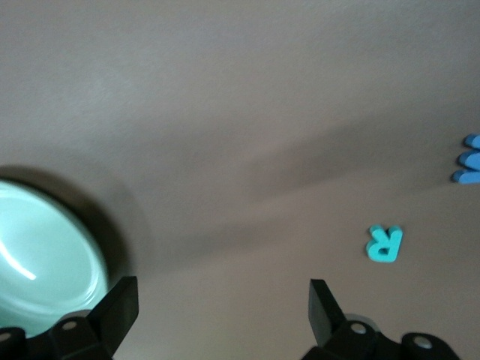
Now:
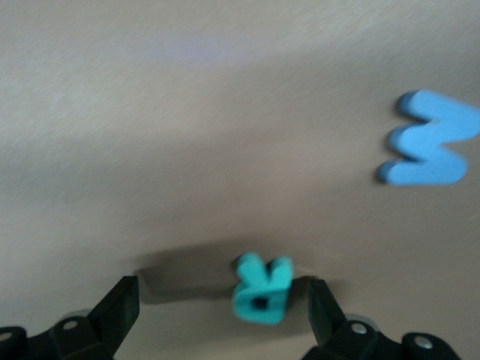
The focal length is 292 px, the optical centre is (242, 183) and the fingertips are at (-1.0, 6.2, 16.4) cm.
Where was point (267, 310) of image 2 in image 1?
[388, 254]
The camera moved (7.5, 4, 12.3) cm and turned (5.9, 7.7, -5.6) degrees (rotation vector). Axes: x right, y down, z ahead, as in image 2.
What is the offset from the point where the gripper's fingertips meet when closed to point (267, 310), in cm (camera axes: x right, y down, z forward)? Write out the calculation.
Same point in image 1: (388, 254)
Lens distortion: small
With the camera's turn undone = (388, 254) rotated by (-5.9, -7.7, 5.6) degrees = (337, 294)
Parallax in x = 337 - 267 = 70 px
Pixels from centre = 337 - 242 = 95 px
Depth = (focal length · move right - pixels from centre · move ahead) / parallax = (292 · 7.5 - 95 · 12.3) / 70 = (2190 - 1168.5) / 70 = 1021.5 / 70 = 14.6 cm
Right of the camera = (x - centre x) · depth / focal length = (267 - 242) · 14.6 / 292 = 1.2 cm
Down from the camera = (y - centre y) · depth / focal length = (310 - 183) · 14.6 / 292 = 6.4 cm
From the fingertips = (right, down, depth) - fingertips = (1.2, 6.4, 14.6) - (-1.0, 6.2, 16.4) = (2.2, 0.2, -1.8) cm
Between the fingers? maybe
